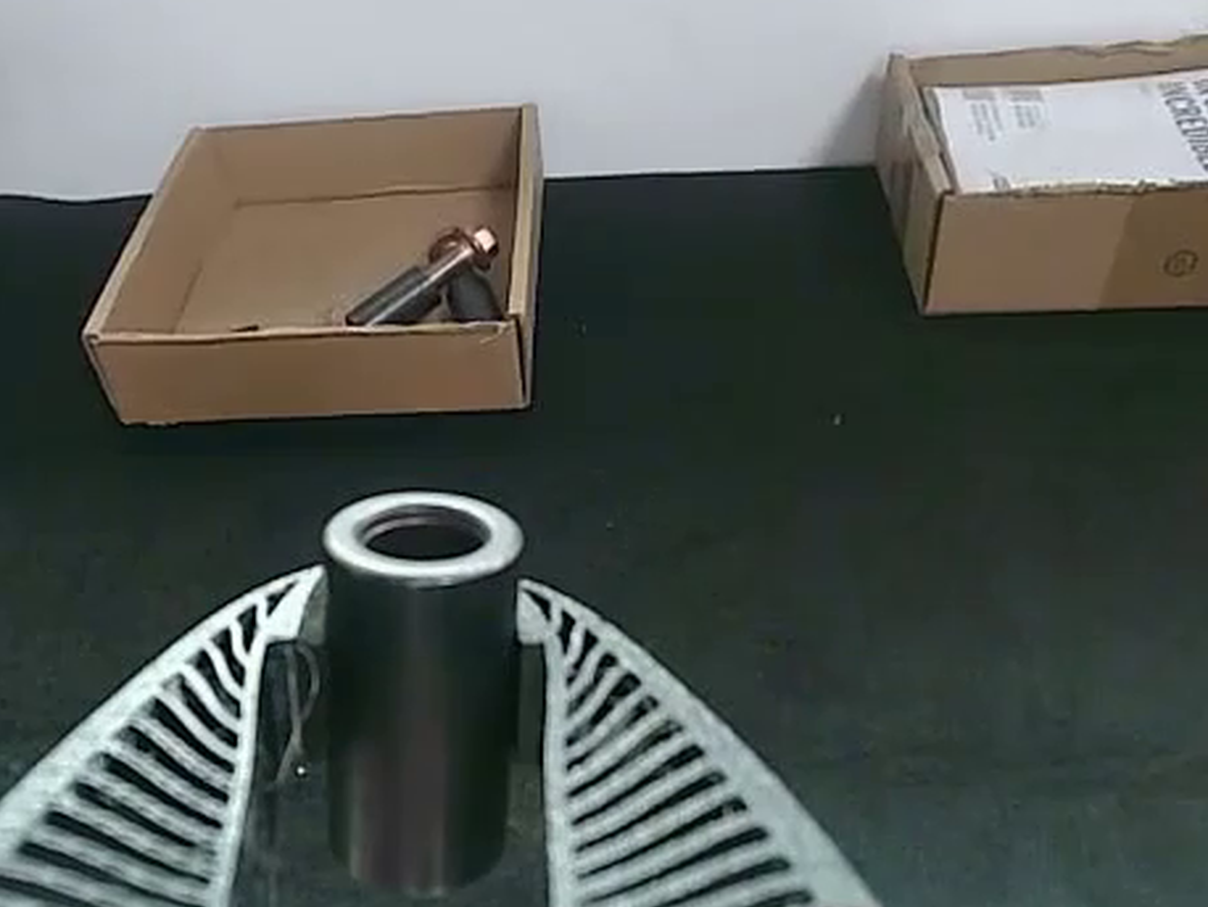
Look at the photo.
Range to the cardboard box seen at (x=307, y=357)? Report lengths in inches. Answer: 16.9
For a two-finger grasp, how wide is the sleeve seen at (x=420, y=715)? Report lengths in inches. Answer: 0.8
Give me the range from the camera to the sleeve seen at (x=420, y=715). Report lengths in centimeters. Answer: 12.0
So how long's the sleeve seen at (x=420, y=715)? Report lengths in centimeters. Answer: 4.3
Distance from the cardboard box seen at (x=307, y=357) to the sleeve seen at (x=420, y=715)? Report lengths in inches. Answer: 12.4
